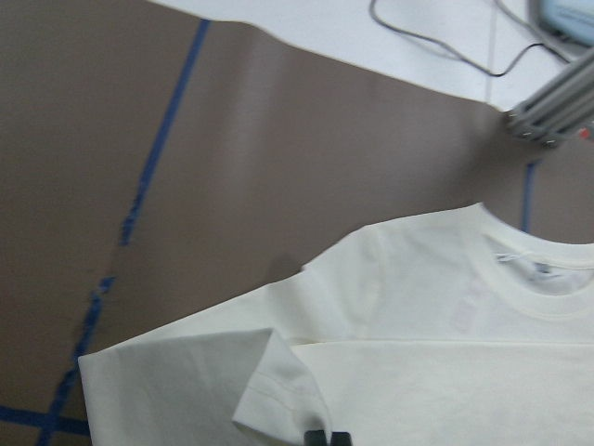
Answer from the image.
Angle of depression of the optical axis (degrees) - 68 deg
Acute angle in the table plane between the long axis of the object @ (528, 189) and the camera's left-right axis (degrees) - 72 deg
